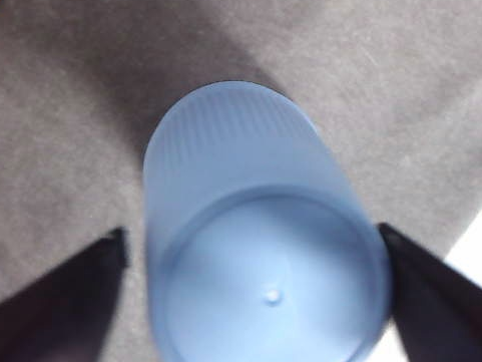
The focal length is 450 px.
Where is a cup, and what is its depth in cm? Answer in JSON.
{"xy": [268, 262], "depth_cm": 10.1}
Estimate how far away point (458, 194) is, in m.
0.247
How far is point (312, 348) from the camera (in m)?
0.105
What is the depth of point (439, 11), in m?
0.232
